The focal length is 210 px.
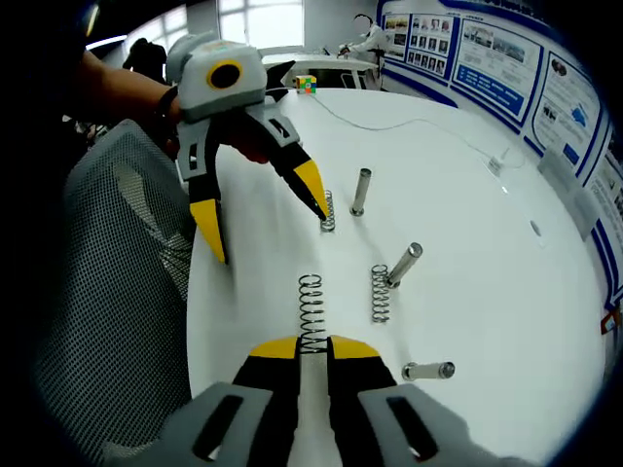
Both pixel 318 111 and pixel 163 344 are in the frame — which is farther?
pixel 318 111

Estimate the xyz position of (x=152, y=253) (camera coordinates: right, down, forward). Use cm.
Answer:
(-17.6, 1.4, 17.0)

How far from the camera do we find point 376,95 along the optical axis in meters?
0.558

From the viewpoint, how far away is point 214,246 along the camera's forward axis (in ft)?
0.447

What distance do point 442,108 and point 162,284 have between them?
38.92 inches

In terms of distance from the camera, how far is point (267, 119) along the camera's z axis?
15.5 cm

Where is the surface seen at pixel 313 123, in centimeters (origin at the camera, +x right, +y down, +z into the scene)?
(-0.2, -24.5, 38.0)

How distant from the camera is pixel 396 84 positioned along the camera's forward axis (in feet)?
8.996

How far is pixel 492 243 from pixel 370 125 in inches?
13.29

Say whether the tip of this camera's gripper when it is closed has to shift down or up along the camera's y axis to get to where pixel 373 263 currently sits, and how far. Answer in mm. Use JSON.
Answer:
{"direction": "up", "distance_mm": 39}

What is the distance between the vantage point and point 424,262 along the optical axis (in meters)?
0.196

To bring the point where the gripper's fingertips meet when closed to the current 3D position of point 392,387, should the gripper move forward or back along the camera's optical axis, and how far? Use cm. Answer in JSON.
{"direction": "back", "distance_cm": 7.3}

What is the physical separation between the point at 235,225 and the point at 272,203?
0.168ft

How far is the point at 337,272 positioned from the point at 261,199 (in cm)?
13.0

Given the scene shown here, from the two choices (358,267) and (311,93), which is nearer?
(358,267)

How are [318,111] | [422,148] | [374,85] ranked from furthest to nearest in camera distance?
1. [374,85]
2. [318,111]
3. [422,148]

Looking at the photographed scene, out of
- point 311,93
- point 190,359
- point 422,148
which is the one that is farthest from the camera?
point 311,93

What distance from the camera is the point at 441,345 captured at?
145mm

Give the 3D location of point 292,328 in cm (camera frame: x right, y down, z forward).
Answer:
(-1.9, 7.3, 15.9)

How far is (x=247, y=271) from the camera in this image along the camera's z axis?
7.43 inches

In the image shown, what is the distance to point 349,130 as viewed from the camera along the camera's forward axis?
361mm

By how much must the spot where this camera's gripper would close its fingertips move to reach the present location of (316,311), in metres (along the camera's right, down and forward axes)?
(-0.003, -0.001, 0.041)

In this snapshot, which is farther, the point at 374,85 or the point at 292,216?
the point at 374,85

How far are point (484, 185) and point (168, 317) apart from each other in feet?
1.766

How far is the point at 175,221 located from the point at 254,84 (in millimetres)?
185

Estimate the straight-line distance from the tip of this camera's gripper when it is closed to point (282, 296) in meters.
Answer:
0.061

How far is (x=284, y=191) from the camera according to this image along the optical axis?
0.253 m
